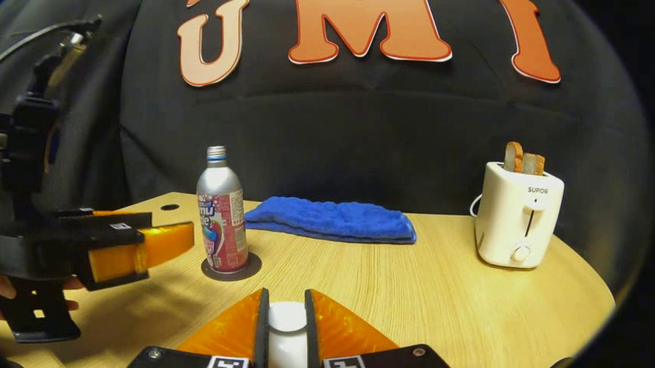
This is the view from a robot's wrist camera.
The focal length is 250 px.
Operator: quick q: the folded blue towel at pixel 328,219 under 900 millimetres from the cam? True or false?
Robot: True
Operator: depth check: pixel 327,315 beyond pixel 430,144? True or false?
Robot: False
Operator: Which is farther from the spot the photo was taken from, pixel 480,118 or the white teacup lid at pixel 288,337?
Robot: Pixel 480,118
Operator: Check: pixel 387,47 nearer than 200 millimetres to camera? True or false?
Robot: False
